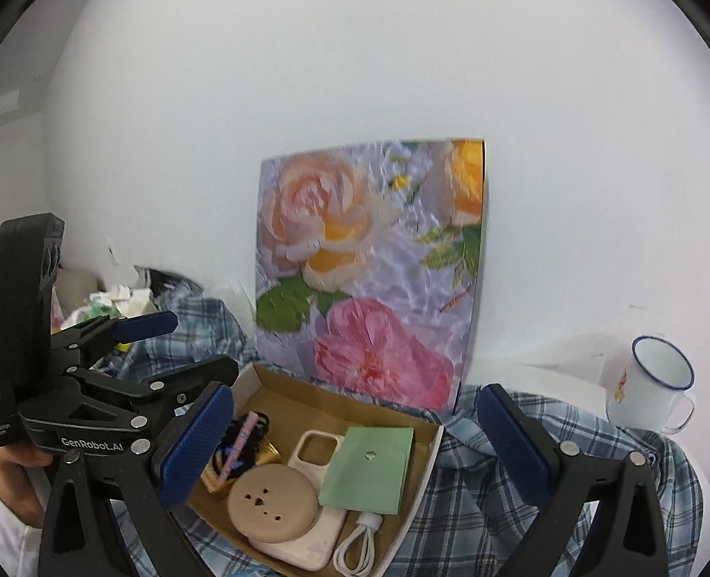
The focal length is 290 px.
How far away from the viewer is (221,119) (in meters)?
0.404

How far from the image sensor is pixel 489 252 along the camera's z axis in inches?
13.13

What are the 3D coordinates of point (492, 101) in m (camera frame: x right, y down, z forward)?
(0.159, -0.219, 0.259)

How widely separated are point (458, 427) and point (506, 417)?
0.211m

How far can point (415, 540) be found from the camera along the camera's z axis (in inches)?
6.85

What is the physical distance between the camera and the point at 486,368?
372 mm

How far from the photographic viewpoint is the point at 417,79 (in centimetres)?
28.1

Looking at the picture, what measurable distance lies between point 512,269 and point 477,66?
257 mm

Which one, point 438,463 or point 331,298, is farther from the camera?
point 331,298

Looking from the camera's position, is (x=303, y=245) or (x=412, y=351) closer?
(x=412, y=351)

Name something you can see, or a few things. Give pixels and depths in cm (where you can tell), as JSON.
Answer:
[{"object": "enamel mug", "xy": [657, 387]}, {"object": "blue plaid shirt", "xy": [472, 519], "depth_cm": 17.5}]

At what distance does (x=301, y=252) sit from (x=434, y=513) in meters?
0.329

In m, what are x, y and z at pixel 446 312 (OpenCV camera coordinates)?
(0.094, 0.024, 0.287)

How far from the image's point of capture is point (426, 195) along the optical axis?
0.923ft

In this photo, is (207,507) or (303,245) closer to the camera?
(207,507)

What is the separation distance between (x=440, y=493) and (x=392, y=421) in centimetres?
9.1

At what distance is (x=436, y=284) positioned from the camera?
0.947 feet

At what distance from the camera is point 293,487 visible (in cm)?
20.6
